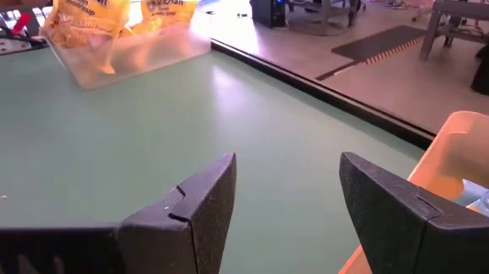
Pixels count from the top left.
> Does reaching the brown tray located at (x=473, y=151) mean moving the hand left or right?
right
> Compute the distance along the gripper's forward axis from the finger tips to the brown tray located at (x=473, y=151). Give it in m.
0.120
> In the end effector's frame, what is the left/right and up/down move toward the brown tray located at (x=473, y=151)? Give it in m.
right 0.165, then down 0.051
